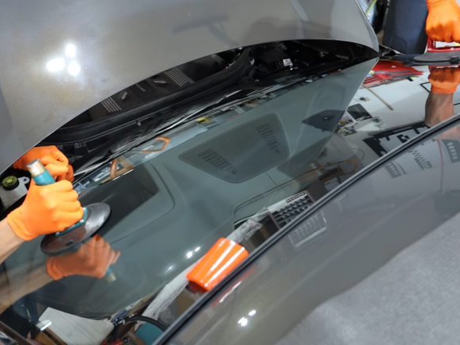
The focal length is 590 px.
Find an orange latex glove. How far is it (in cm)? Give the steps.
Pixel: (45, 210)
Endpoints: (11, 227), (77, 196)
Span in pixels = √((77 - 11)² + (227 - 196)²) = 73 px
Physical span ≈ 14.0 cm
Depth = focal length · physical span / span in pixels = 590 · 14.0 / 73 = 113.2 cm
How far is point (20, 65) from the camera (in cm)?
122.9
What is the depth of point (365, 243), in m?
0.946
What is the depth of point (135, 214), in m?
1.165
